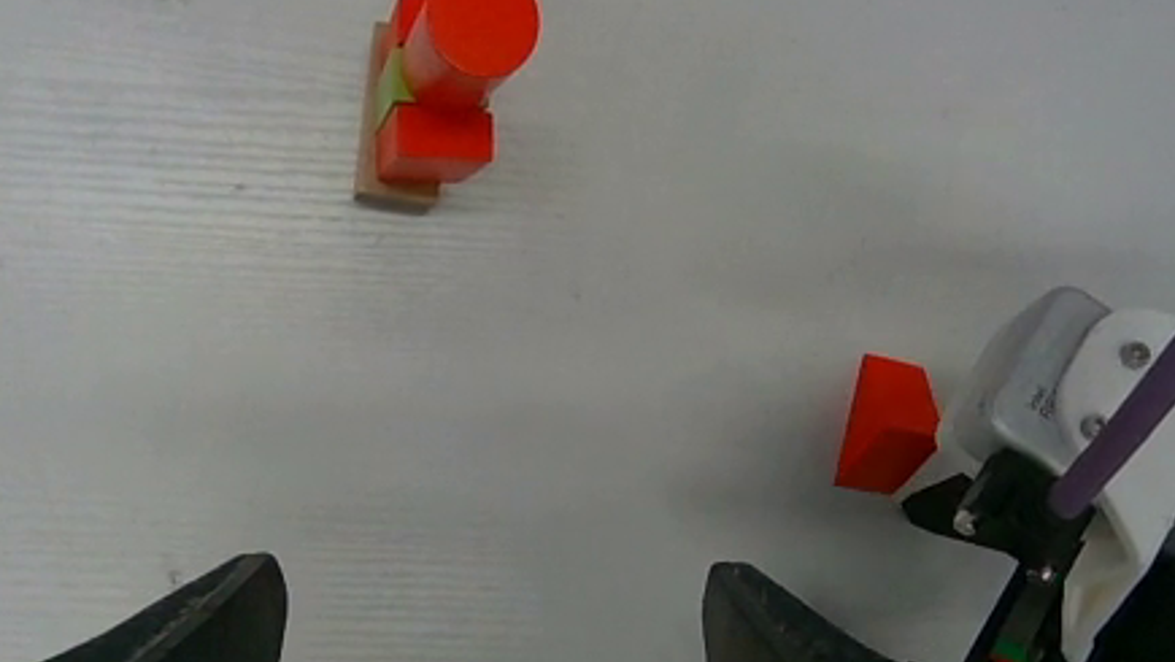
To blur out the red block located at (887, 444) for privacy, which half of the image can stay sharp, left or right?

Left.

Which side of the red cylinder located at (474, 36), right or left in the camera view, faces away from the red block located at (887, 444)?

Left.

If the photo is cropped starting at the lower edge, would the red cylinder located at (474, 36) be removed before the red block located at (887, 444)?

No.

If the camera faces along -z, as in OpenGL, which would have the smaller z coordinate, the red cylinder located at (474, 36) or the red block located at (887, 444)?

The red block.

